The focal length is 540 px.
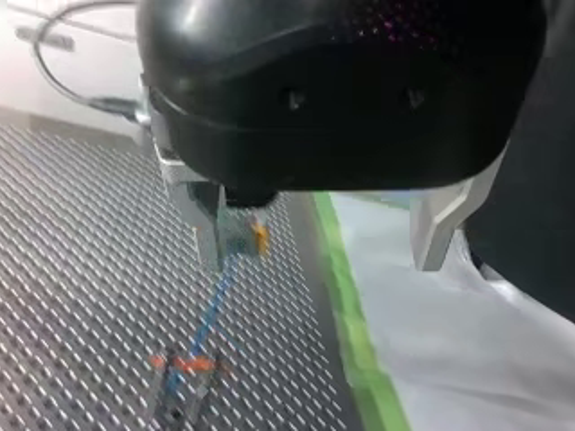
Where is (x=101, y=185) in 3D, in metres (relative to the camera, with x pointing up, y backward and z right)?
(0.039, -0.727, -0.248)

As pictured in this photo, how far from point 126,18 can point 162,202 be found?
65.6 cm

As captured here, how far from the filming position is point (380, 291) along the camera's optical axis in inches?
28.34

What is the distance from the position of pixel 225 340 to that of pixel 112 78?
0.90 metres

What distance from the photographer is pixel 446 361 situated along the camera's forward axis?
2.086ft

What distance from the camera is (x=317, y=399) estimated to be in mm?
513

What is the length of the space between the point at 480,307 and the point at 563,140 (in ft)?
0.89

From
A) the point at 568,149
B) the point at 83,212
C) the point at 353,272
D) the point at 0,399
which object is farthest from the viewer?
the point at 568,149

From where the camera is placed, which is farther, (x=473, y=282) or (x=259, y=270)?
(x=473, y=282)

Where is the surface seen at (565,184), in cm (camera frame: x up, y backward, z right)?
(4.6, -81.0, 40.6)

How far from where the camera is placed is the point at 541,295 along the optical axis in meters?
0.86

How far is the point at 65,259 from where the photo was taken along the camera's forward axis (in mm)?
578

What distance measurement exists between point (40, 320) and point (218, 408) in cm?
18.3

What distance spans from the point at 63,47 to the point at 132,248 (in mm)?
774

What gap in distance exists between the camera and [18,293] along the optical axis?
1.688 feet

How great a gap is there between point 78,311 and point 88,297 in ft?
0.08

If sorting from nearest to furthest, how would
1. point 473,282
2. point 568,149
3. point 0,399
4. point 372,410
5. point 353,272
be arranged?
point 0,399, point 372,410, point 353,272, point 568,149, point 473,282

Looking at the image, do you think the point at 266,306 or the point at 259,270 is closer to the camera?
the point at 266,306

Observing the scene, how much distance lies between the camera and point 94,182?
731 millimetres

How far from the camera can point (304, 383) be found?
527 mm

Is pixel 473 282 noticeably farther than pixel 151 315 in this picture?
Yes

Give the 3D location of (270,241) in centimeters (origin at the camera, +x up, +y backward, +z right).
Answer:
(-3.5, -73.6, -2.3)

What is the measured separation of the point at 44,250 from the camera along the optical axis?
22.87 inches
